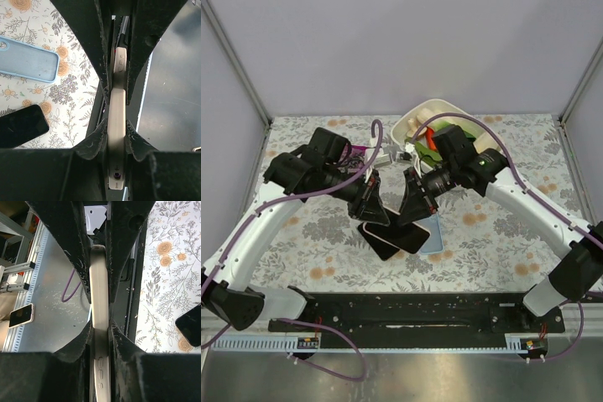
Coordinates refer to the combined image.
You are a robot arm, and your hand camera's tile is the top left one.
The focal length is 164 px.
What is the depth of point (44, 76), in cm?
38.6
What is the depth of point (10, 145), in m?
0.340
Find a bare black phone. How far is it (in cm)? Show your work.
Location: (13, 130)
Opposite edges: (7, 114), (19, 145)
Span in pixels = √((19 - 7)² + (145 - 114)²) = 33 px
True span ≈ 7.1 cm
Depth = focal length · true span / span in pixels = 164 · 7.1 / 33 = 35.3 cm
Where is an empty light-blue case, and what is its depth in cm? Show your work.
Location: (21, 58)
Opposite edges: (15, 75), (22, 42)
Span in pixels = √((22 - 15)² + (75 - 42)²) = 34 px
True span ≈ 7.7 cm
Depth = focal length · true span / span in pixels = 164 · 7.7 / 34 = 37.1 cm
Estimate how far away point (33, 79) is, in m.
0.373
